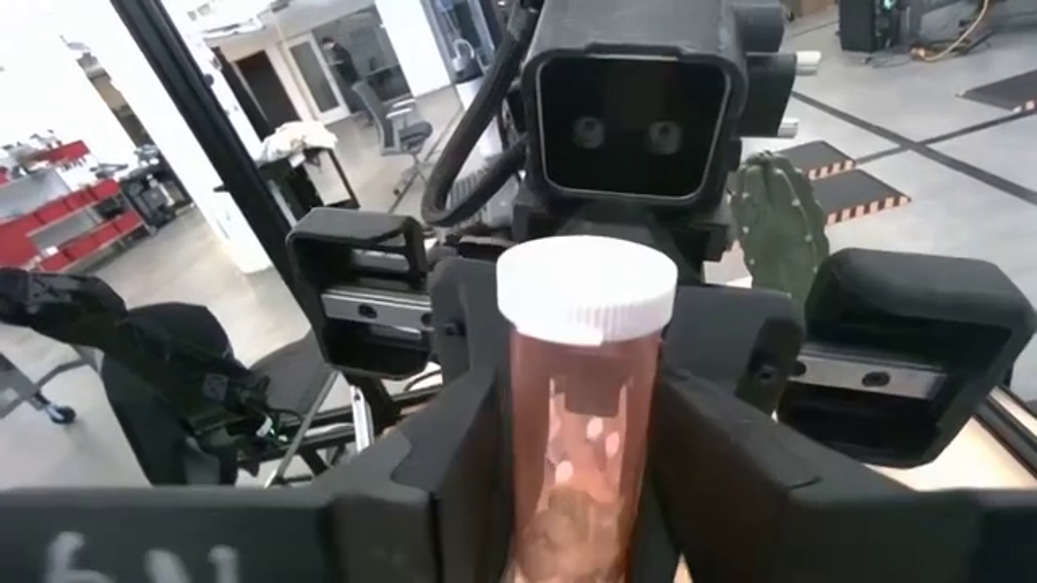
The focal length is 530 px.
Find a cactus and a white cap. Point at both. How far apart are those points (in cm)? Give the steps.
Cactus: at (775, 209), depth ≈ 41.1 cm
White cap: at (585, 285), depth ≈ 7.8 cm
Gap across the image ≈ 19.8 cm
Depth gap = 41.1 − 7.8 = 33.3 cm
Straight-line distance = √(gap across the image² + depth gap²) = √(19.8² + 33.3²) = 38.7 cm
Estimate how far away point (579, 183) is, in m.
0.140
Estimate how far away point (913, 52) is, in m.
3.942
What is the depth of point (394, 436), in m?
0.072
